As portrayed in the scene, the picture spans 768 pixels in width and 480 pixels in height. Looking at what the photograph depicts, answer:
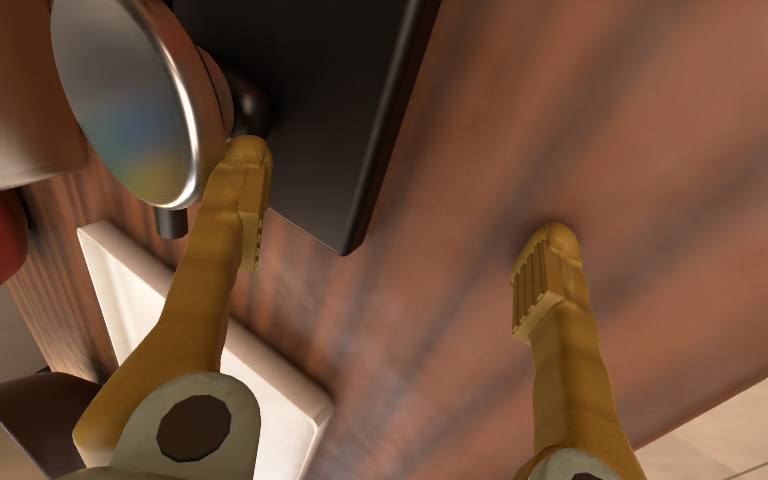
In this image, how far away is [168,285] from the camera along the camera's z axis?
299 mm

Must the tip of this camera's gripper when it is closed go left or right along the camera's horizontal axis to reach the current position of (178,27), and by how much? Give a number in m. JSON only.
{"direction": "left", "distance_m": 0.060}

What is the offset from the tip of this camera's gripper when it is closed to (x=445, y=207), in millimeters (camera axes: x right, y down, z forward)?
(20, -4, 19)

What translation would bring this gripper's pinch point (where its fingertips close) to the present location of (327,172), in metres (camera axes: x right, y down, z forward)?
(-0.030, -0.019, 0.017)

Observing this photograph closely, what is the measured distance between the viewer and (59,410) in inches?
20.89

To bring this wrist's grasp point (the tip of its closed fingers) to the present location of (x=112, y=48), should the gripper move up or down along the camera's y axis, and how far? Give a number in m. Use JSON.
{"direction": "up", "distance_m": 0.042}

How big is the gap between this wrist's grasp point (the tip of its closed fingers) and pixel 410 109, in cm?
4.3

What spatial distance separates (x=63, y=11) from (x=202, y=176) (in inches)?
2.29

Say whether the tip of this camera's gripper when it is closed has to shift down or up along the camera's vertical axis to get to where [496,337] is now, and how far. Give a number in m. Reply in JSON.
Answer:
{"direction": "down", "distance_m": 0.056}

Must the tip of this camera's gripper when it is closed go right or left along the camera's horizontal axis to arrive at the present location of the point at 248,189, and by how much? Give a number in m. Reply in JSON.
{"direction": "left", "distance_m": 0.045}

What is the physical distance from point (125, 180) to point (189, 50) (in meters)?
0.059

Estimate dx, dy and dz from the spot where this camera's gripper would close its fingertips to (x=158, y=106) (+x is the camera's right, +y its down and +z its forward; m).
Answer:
(-0.068, -0.026, -0.037)

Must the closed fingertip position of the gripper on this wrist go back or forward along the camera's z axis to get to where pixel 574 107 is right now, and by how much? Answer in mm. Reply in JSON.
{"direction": "back", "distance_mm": 20}

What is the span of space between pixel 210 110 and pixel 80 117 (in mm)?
61

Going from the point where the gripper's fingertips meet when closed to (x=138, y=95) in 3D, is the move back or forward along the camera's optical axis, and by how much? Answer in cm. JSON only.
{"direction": "back", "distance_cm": 3.5}

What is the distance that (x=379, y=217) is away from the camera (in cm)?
17.5

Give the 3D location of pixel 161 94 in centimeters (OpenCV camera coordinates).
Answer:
(-5.9, -3.8, 9.5)

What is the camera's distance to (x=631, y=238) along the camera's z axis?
123mm

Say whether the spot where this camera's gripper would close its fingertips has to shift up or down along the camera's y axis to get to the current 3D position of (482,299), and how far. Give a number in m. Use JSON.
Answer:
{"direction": "down", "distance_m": 0.037}

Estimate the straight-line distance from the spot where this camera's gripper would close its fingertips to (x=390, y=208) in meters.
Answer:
0.034
